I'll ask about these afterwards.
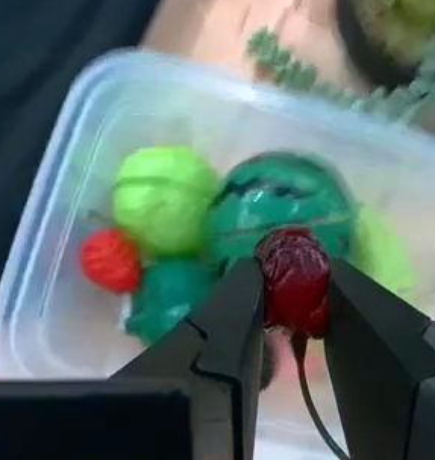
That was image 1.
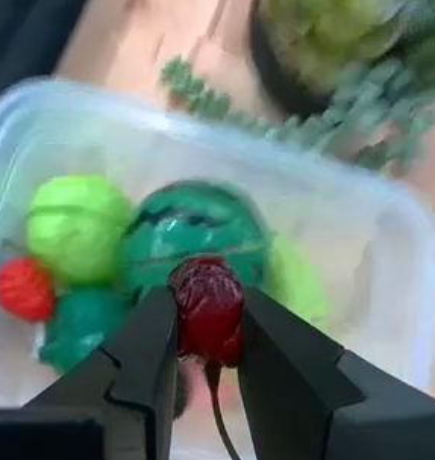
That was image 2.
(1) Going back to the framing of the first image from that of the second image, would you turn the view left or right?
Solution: Left
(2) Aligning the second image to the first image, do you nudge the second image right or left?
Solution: Right
